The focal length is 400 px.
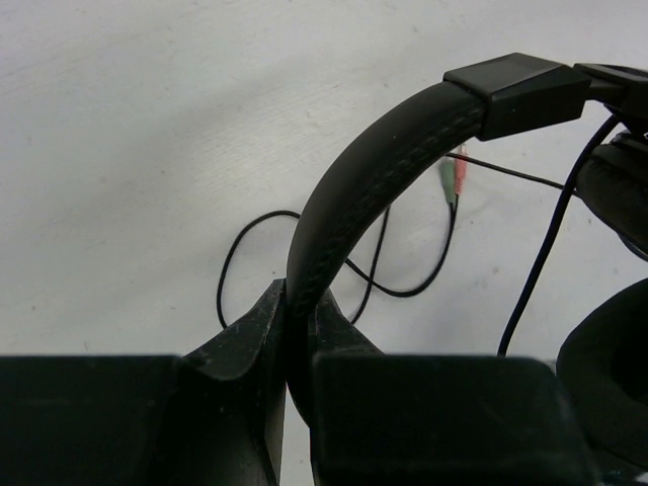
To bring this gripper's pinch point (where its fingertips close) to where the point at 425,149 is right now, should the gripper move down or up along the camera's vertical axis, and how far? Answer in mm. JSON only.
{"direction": "up", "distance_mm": 39}

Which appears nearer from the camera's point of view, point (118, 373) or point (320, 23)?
point (118, 373)

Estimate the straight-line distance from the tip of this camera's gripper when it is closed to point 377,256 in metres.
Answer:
0.176

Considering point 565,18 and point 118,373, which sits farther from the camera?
point 565,18

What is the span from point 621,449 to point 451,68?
0.901ft

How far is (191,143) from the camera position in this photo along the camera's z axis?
28.6 centimetres

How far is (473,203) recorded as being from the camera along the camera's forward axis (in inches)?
12.96

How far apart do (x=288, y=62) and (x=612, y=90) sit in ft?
0.790

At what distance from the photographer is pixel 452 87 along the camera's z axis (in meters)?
0.095

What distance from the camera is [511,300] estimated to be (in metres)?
0.346

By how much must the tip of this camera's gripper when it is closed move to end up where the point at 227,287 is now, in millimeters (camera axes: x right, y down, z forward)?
(-62, 14, 152)

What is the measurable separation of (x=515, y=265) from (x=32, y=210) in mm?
378

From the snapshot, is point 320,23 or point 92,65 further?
point 320,23

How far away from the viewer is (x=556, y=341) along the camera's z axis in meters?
0.359

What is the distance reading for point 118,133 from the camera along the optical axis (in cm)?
27.6

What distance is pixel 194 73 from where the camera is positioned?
281 millimetres

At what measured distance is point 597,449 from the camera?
14.9 cm

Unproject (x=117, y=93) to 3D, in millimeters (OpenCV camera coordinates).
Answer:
(-138, -106, 273)

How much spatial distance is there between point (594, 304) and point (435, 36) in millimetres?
276

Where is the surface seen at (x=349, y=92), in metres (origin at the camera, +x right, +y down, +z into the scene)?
(0.025, -0.117, 0.301)

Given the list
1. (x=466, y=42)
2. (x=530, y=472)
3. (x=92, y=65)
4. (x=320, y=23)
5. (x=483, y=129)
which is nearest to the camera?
(x=530, y=472)

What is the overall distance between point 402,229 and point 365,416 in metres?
0.299

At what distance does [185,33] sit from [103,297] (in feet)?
0.645

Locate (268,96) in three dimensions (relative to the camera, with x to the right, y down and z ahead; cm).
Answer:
(-3.5, -11.0, 29.2)

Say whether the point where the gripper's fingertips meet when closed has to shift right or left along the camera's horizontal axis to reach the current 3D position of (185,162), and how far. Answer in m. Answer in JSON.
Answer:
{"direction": "left", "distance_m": 0.089}

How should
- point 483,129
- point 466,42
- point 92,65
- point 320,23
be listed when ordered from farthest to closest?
point 466,42 → point 320,23 → point 92,65 → point 483,129

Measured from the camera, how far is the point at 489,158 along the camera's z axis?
1.074 ft
